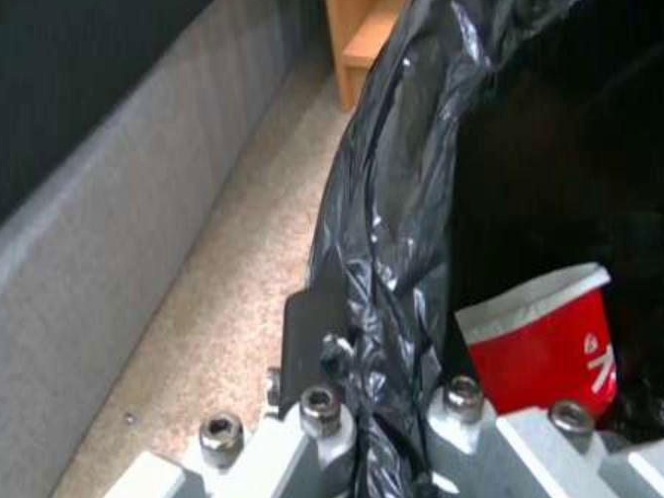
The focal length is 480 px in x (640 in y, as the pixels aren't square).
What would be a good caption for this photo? A robot gripper holds the edge of a black plastic bag in a carpeted room.
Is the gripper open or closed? Closed on the black plastic
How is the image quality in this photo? The picture is somewhat soft and grainy, with very dark areas inside the black bag.
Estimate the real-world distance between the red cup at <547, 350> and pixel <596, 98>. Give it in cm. 9.6
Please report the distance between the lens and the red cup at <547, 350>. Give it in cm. 24.9
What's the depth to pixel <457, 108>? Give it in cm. 11.9
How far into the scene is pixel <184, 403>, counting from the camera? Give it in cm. 46.6
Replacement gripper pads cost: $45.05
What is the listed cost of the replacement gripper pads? $45.05
